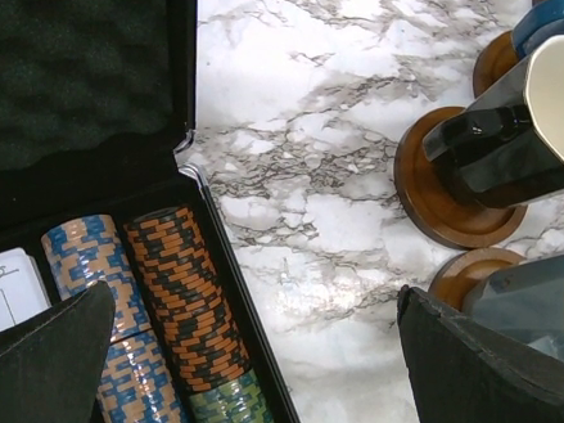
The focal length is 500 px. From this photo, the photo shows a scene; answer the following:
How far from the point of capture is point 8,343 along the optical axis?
96 millimetres

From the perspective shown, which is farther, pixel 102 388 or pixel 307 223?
pixel 307 223

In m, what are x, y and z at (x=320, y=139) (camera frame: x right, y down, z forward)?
(0.027, -0.051, 0.363)

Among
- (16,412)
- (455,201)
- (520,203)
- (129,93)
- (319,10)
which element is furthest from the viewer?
(319,10)

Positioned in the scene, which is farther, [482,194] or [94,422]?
[482,194]

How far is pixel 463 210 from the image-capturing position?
367mm

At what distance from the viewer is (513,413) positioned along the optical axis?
78 millimetres

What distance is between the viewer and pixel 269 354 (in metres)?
0.281

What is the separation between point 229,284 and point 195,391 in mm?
61

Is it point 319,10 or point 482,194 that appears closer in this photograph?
point 482,194

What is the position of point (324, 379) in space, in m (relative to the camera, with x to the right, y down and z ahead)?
(0.027, 0.109, 0.321)

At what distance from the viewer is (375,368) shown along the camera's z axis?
0.331 m

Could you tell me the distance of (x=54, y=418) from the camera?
0.107m

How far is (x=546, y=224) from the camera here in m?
0.398

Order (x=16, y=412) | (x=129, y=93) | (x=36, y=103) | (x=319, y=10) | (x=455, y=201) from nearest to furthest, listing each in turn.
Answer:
(x=16, y=412)
(x=36, y=103)
(x=129, y=93)
(x=455, y=201)
(x=319, y=10)

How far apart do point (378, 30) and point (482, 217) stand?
0.545 feet

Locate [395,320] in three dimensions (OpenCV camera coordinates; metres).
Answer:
(0.078, 0.075, 0.343)

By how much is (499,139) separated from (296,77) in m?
0.151

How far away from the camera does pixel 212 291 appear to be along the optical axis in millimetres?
274

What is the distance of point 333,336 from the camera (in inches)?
12.98

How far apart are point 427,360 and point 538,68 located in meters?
0.218

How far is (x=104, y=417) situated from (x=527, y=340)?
0.223 metres

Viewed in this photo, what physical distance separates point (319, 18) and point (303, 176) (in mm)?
128
